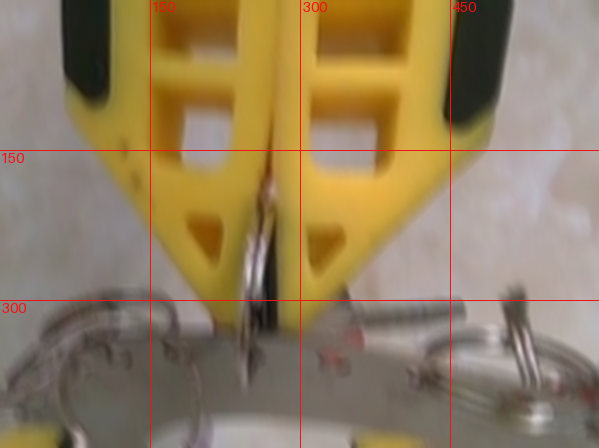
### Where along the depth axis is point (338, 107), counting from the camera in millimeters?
110

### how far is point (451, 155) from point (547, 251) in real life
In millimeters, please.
265

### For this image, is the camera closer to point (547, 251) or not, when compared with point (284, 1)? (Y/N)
N.

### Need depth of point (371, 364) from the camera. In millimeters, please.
114

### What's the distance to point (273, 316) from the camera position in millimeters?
114

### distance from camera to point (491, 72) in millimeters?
103

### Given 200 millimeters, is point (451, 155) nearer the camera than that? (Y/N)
Y.

